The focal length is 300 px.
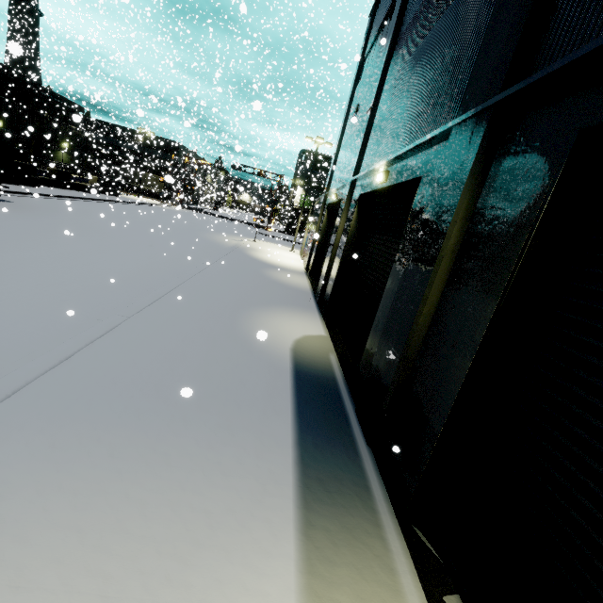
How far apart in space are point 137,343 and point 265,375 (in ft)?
8.47

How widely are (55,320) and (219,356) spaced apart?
365cm

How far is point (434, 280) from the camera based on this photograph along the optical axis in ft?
13.1

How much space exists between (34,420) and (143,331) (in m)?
2.93

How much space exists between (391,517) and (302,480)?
3.67 feet

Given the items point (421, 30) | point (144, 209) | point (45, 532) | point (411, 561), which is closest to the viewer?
point (45, 532)

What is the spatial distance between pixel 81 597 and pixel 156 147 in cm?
6705

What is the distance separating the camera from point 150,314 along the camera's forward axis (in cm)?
735

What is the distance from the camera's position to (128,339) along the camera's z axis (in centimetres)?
595

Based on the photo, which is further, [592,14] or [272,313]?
[272,313]

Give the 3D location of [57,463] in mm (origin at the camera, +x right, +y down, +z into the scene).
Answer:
(-2590, 1711, 3193)

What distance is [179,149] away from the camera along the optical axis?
189ft

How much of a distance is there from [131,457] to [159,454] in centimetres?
30

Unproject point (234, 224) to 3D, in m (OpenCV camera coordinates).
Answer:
(-10.62, -12.11, 47.53)

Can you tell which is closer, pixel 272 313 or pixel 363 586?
pixel 363 586

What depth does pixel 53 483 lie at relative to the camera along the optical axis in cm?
297

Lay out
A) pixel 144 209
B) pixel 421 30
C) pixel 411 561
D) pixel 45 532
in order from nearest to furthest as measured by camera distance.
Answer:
pixel 45 532 → pixel 411 561 → pixel 421 30 → pixel 144 209

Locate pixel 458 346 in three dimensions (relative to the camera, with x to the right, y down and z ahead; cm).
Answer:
(180, 51, 347)

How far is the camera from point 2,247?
396 inches

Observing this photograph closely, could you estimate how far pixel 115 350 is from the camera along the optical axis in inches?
216

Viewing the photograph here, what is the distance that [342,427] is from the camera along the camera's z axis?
5.00m

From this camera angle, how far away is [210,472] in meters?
3.56
